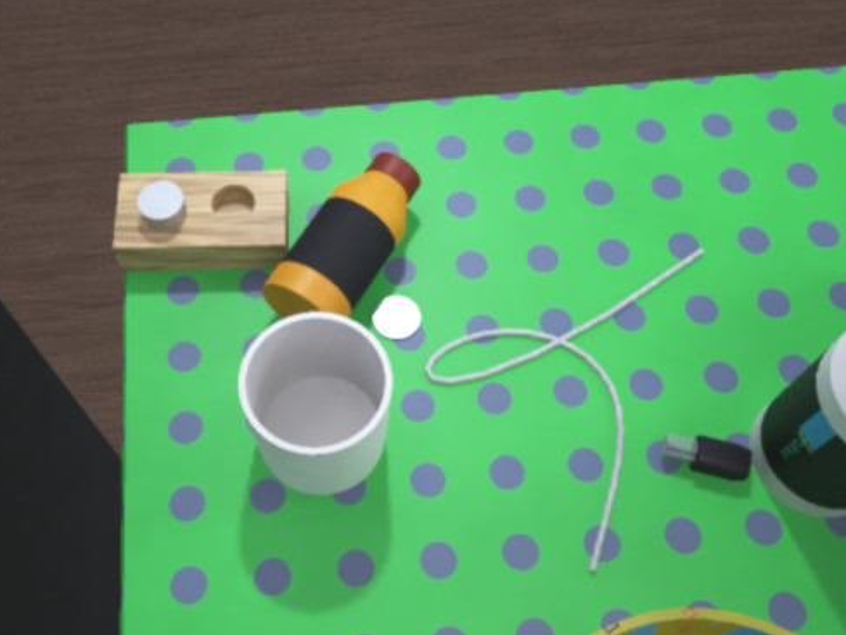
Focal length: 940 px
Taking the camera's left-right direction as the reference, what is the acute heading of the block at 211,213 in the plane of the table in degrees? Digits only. 3
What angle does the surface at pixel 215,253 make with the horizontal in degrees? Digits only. 88
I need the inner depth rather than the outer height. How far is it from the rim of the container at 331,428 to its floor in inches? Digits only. 2.6
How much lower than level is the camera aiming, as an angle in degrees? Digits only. 63
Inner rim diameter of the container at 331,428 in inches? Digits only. 2.5
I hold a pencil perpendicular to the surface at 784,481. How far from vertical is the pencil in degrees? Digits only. 90
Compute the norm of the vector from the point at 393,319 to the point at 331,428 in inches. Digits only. 2.8
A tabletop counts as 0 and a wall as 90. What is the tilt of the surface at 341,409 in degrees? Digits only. 0
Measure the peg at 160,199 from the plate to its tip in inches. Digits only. 0.5
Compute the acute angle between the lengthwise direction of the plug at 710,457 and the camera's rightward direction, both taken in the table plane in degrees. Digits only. 13
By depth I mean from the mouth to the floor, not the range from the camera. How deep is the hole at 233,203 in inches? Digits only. 0.4
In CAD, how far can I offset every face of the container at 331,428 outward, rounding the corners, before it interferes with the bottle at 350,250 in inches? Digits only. 0.5
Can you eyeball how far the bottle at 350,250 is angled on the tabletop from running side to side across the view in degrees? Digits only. 61
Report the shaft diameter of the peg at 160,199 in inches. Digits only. 0.9
